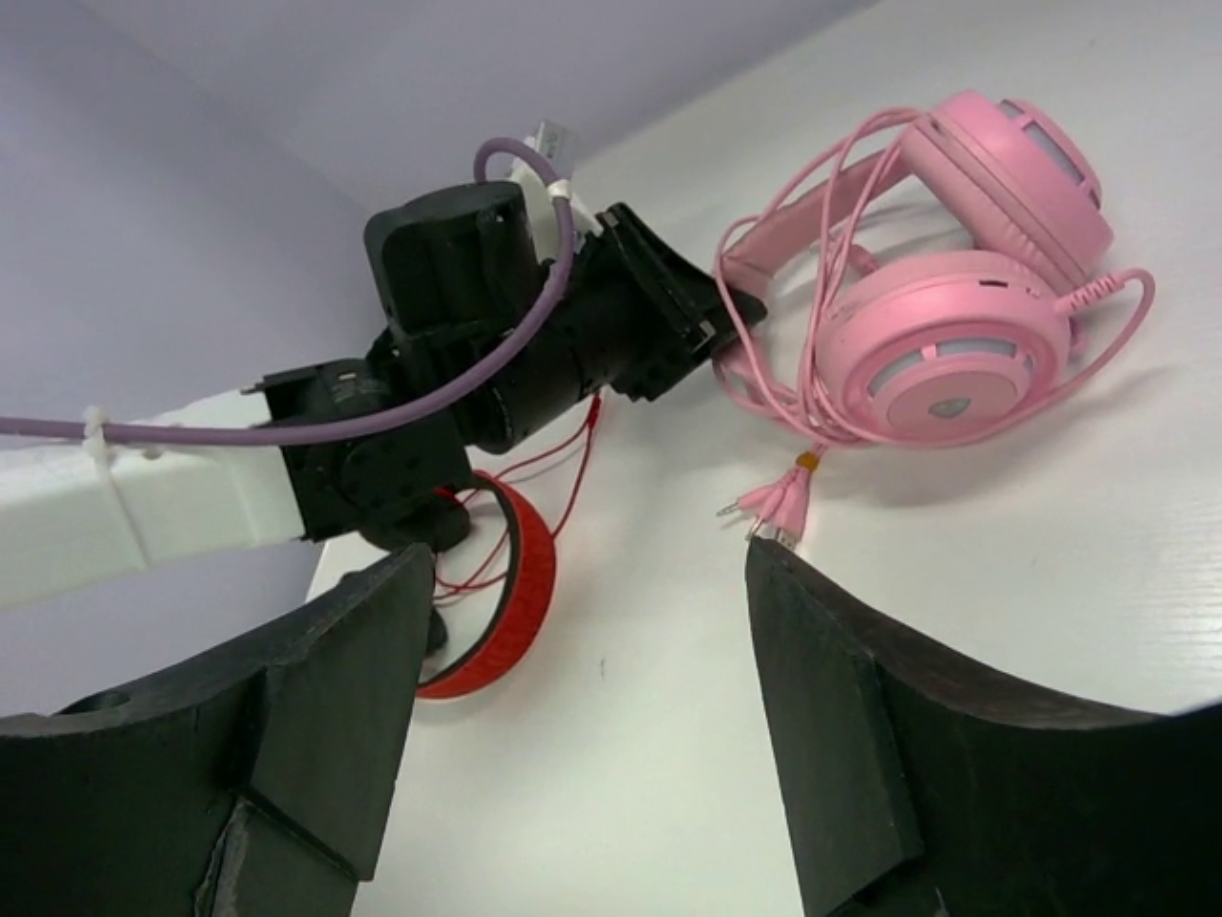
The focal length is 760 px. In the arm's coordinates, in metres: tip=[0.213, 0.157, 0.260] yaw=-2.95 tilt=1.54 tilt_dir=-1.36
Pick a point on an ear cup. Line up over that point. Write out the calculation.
Ear cup: pixel (944, 342)
Spot straight below the gripper: (1010, 794)
Gap right in the picture ≈ 0.051 m, after correcting for the viewing angle (in raw pixels, the point is left of the landing spot)
Gap up in the picture ≈ 0.149 m
Picture right, in the arm's axes = (cos(yaw), sin(yaw)) = (cos(-2.95), sin(-2.95)) = (-0.982, -0.190)
Picture up, in the arm's axes = (-sin(yaw), cos(yaw)) = (0.190, -0.982)
Move = gap right * picture right + gap up * picture up = 0.051 * (-0.982, -0.190) + 0.149 * (0.190, -0.982) = (-0.022, -0.156) m
New position = tip + move = (0.213, 0.157) + (-0.022, -0.156) = (0.191, 0.001) m
Distance to move = sqrt((-0.022)^2 + (-0.156)^2) = 0.158 m
Lined up before moving (within 0.02 m)? 0.158 >= 0.02, so no
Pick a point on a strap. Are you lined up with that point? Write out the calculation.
Strap: pixel (510, 631)
Spot straight below the gripper: (1010, 794)
Gap right in the picture ≈ -0.262 m
Gap up in the picture ≈ 0.140 m
Picture right, in the arm's axes = (cos(yaw), sin(yaw)) = (cos(-2.95), sin(-2.95)) = (-0.982, -0.190)
Picture up, in the arm's axes = (-sin(yaw), cos(yaw)) = (0.190, -0.982)
Move = gap right * picture right + gap up * picture up = -0.262 * (-0.982, -0.190) + 0.140 * (0.190, -0.982) = (0.284, -0.088) m
New position = tip + move = (0.213, 0.157) + (0.284, -0.088) = (0.497, 0.069) m
Distance to move = sqrt(0.284^2 + (-0.088)^2) = 0.297 m
Lined up (within 0.02 m)? 0.297 >= 0.02, so no
